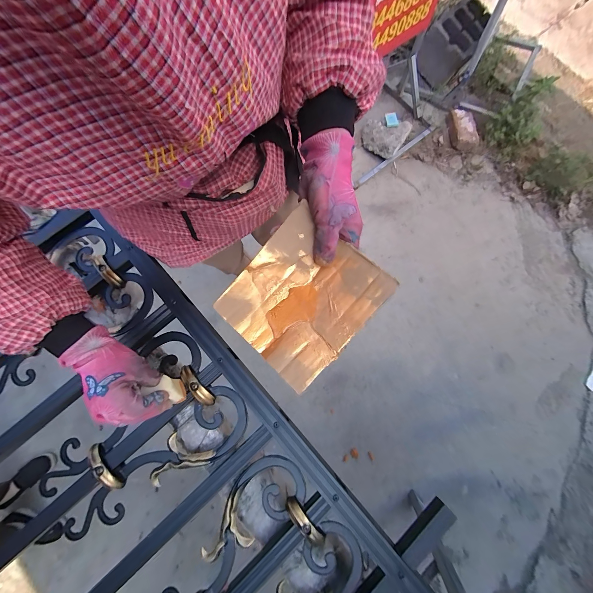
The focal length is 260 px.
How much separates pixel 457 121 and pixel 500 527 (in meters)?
1.801

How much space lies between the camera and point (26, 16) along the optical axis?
112 mm

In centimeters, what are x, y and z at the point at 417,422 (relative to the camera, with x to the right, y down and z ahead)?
(50.3, 52.5, 107.1)

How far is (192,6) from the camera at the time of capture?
15.2 cm

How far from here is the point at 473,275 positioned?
118.9cm

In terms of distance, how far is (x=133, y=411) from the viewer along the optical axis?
312 millimetres

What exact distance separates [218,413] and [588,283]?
1745 mm

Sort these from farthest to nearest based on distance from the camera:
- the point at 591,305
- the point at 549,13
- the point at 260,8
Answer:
the point at 549,13, the point at 591,305, the point at 260,8

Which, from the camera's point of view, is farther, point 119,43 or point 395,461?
point 395,461

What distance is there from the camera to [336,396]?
110.3cm

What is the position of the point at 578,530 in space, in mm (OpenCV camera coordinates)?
(1113, 924, 1012)

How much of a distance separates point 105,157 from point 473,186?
59.97 inches

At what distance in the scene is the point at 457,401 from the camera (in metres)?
1.094

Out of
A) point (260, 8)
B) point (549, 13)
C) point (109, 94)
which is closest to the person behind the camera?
point (109, 94)

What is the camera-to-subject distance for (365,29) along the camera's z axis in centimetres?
24.6

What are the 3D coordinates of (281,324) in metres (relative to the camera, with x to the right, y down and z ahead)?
(-0.016, 0.030, 0.282)

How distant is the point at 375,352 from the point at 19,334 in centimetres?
112.2

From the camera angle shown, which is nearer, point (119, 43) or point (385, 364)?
point (119, 43)

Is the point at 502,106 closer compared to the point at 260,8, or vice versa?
the point at 260,8

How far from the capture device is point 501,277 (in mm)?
1190

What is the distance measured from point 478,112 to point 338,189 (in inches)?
63.64

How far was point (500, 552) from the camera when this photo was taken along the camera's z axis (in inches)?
39.46

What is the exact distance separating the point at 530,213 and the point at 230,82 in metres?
1.606
